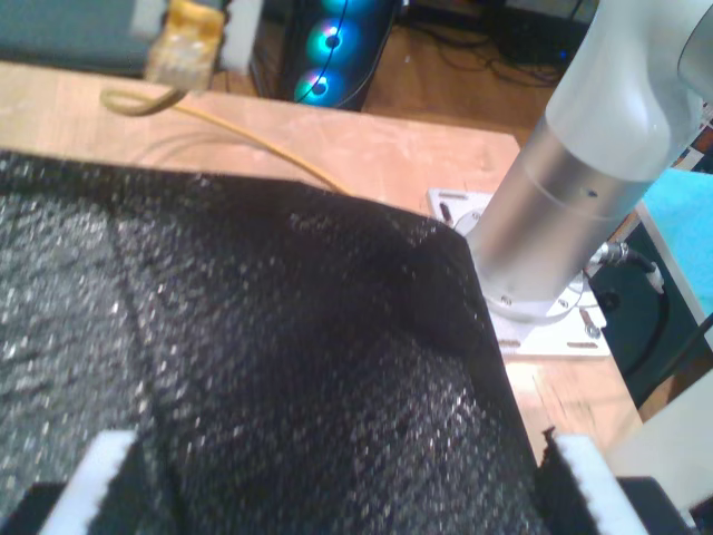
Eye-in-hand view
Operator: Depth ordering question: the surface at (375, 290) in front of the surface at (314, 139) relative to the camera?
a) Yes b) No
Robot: a)
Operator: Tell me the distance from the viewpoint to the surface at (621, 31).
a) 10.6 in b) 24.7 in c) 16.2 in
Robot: c)
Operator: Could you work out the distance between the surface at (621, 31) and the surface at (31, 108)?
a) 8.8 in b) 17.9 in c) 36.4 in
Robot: b)
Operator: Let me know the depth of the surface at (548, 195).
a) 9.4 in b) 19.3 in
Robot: b)
